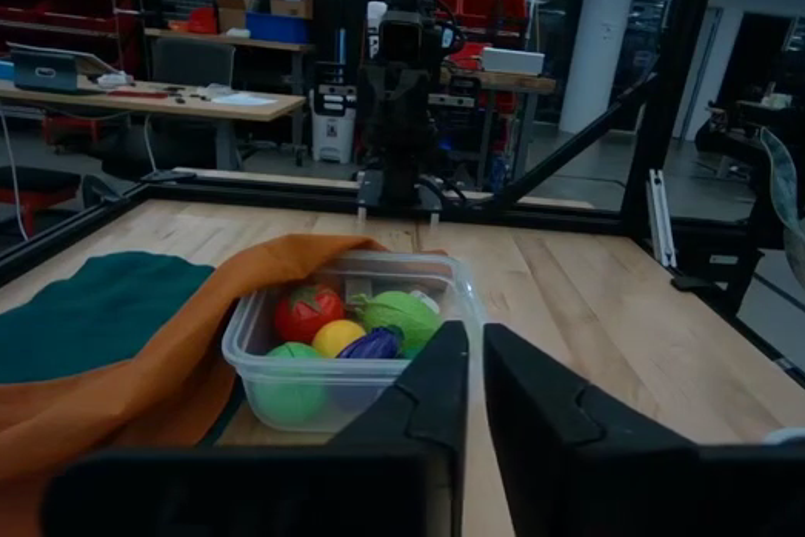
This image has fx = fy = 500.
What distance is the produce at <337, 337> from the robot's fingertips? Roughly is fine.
Around 26 centimeters
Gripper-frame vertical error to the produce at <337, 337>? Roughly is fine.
12 centimeters down
